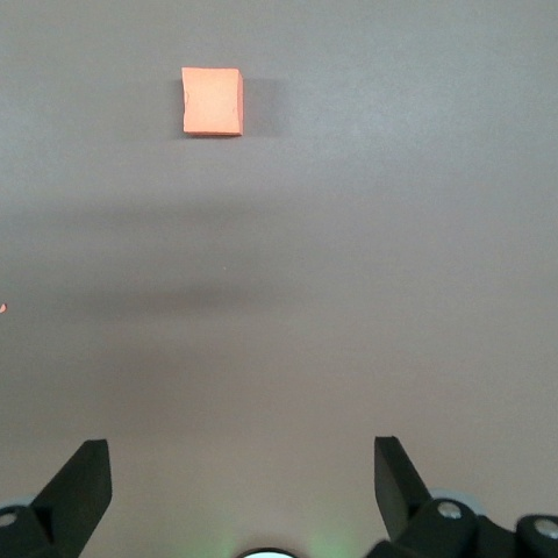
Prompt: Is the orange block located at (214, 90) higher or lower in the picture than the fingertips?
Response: In the picture, the orange block located at (214, 90) appears higher than the fingertips.

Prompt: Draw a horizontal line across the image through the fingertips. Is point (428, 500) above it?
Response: No.

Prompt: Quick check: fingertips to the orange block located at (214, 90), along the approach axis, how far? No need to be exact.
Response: About 33 cm along the axis.

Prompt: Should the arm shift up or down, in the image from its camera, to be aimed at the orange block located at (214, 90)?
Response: Needs to go up.

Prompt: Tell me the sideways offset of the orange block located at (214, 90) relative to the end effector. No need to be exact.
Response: Looks like 5 cm left.

